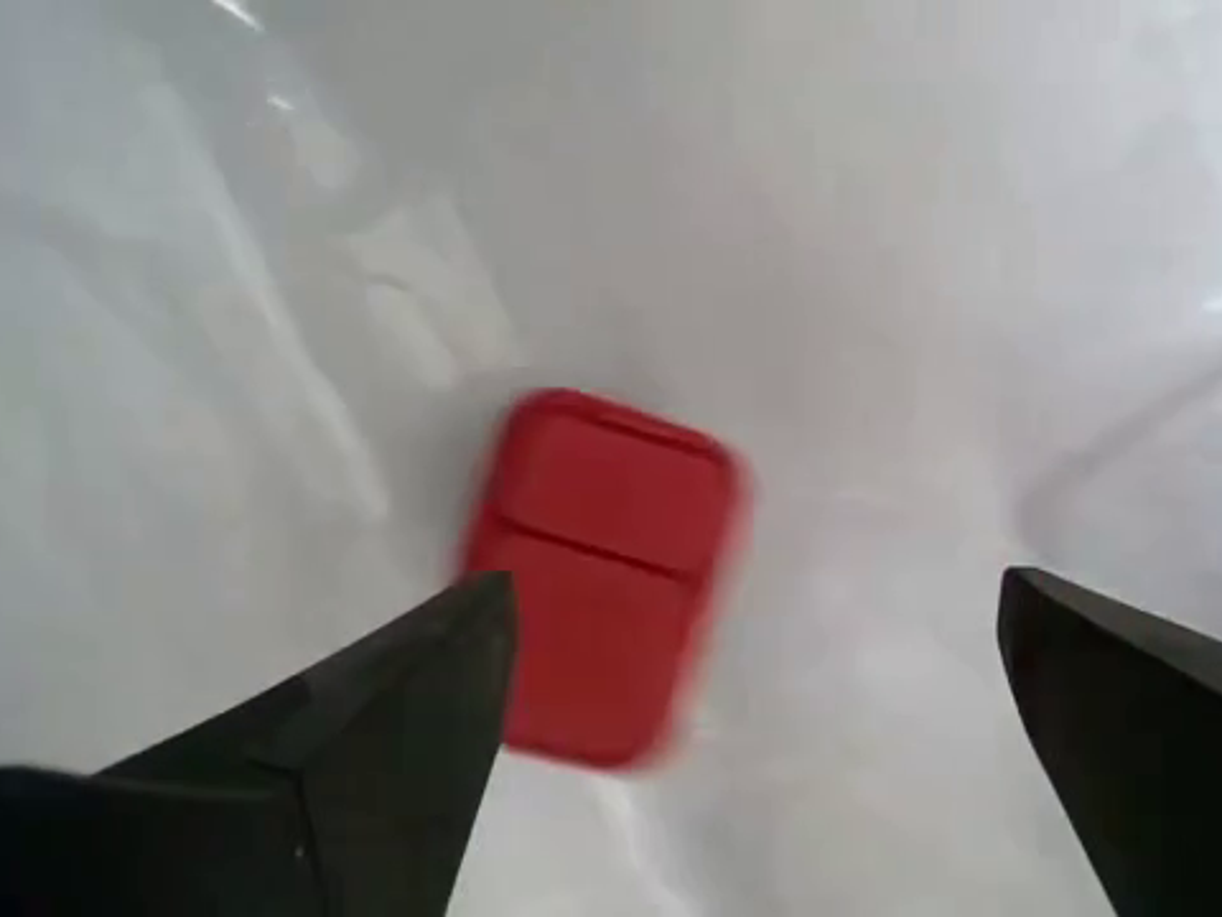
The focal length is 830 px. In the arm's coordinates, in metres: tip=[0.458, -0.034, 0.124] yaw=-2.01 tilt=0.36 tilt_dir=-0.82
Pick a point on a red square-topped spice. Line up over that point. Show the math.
Red square-topped spice: pixel (599, 574)
Where the gripper would land: (712, 559)
Error right in the picture ≈ -0.021 m
Error up in the picture ≈ -0.002 m
Picture right, in the arm's axes = (cos(yaw), sin(yaw)) = (cos(-2.01), sin(-2.01)) = (-0.425, -0.905)
Picture up, in the arm's axes = (-sin(yaw), cos(yaw)) = (0.905, -0.425)
Move = error right * picture right + error up * picture up = -0.021 * (-0.425, -0.905) + (-0.002) * (0.905, -0.425) = (0.007, 0.020) m
Target = tip + move = (0.458, -0.034) + (0.007, 0.020) = (0.465, -0.014) m
Length of the move = sqrt(0.007^2 + 0.020^2) = 0.021 m
Already lined up (within 0.02 m)? 0.021 >= 0.02, so no
